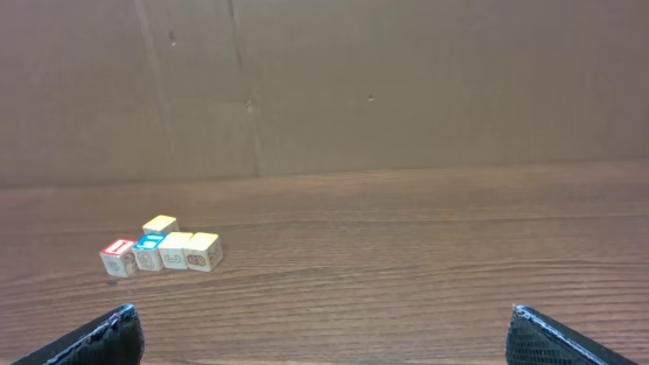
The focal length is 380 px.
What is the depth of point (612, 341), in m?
0.29
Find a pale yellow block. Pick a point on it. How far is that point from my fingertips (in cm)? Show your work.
Where the fingertips would meet: at (321, 326), depth: about 9.5 cm
Pale yellow block: at (164, 224), depth: about 46.5 cm
Ahead = object depth - fingertip depth = 46.5 - 9.5 = 37.0 cm
Right of the fingertips: about -19.5 cm
Down from the fingertips: about 1.1 cm
Straight-line distance = sqrt(ahead^2 + right^2 + down^2) = sqrt(37.0^2 + (-19.5)^2 + 1.1^2) = 41.8 cm
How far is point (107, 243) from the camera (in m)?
0.49
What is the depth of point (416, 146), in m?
0.60
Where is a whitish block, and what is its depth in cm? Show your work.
Location: (117, 254)
Edges: (118, 239), (118, 275)
Size in the image = 275 - 239 = 36 px
Actual size: about 4.1 cm
Distance from the camera = focal length * actual size / size in the image = 380 * 4.1 / 36 = 43.3 cm
